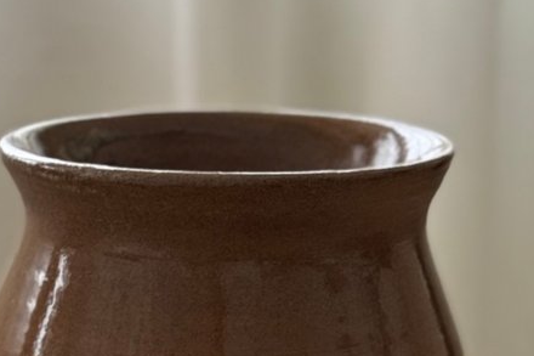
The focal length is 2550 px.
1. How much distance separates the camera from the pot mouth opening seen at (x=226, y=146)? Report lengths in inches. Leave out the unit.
22.5
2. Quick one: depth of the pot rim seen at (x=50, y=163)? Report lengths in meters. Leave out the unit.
0.501
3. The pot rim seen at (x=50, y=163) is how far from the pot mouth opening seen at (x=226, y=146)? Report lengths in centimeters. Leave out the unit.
8.1
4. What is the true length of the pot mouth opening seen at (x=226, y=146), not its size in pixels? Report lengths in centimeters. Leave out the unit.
9.9
